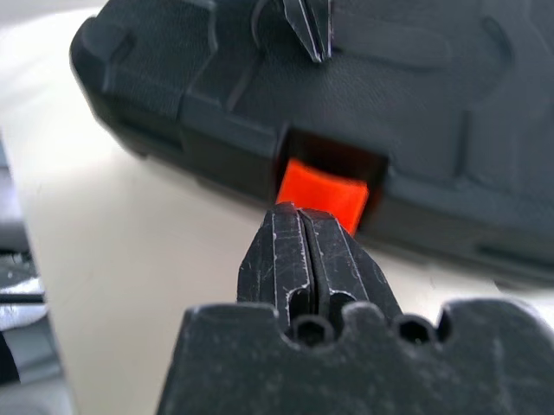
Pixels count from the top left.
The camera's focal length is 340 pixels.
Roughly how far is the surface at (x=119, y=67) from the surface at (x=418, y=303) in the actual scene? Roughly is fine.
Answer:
15 centimeters
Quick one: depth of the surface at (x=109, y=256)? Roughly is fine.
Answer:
16 centimeters
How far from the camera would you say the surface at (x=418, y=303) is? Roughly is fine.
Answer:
14 centimeters
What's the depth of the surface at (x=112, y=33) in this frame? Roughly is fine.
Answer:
14 centimeters
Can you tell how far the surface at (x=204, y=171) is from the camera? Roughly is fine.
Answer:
15 centimeters
